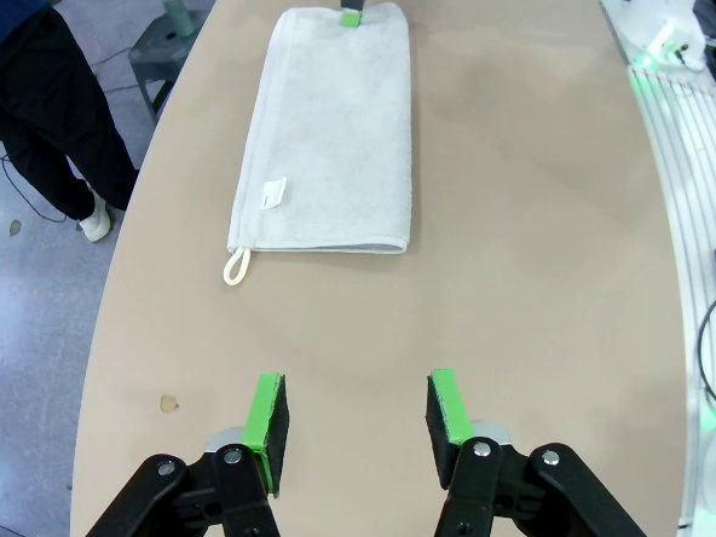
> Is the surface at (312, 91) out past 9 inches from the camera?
yep
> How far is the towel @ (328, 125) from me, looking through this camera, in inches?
roughly 18 inches
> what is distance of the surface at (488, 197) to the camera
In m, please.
roughly 0.42 meters
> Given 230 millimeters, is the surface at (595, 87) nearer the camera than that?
nope
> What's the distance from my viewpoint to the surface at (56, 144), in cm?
roughly 92 centimeters
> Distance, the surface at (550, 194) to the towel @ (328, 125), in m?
roughly 0.25 meters
